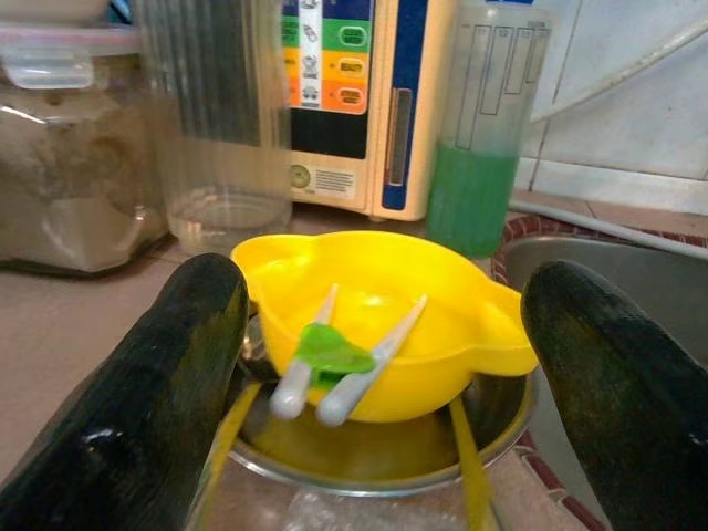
What's the z-distance of pixel (92, 112) from the camera?
The camera is 244 millimetres from pixel (92, 112).

In this image, which is closer: pixel (441, 325) or pixel (360, 360)?
That's pixel (360, 360).

Find the difference in distance from the camera, pixel (656, 104) versus pixel (99, 256).
About 151 millimetres further away.

From this vantage point, how far off is pixel (357, 289)?
247 millimetres from the camera.

